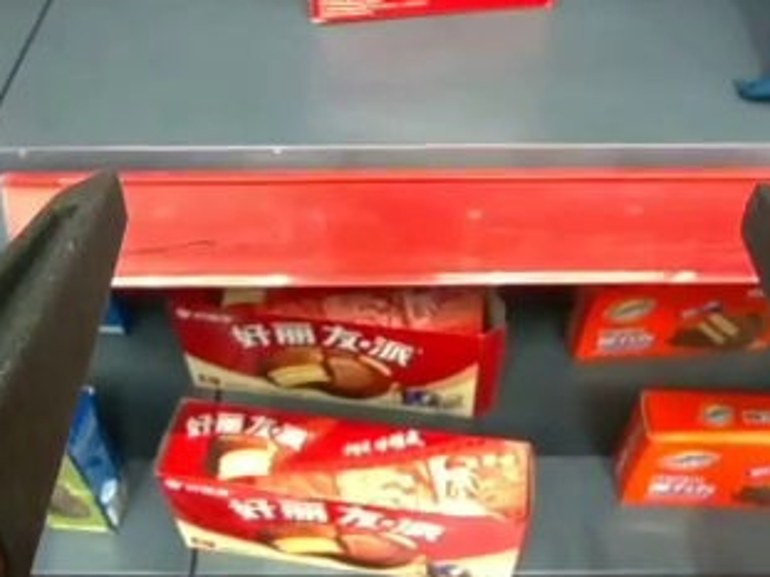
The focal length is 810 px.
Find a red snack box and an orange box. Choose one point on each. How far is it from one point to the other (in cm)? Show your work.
Red snack box: pixel (323, 491), depth ≈ 51.8 cm
Orange box: pixel (724, 449), depth ≈ 56.0 cm
Offset in the image plane ≈ 27.7 cm
Depth offset = 56.0 - 51.8 = 4.2 cm
Distance = √(offset in the image plane² + depth offset²) = √(27.7² + 4.2²) = 28.0 cm
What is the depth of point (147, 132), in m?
0.283
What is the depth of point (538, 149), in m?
0.275
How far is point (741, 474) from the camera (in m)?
0.580
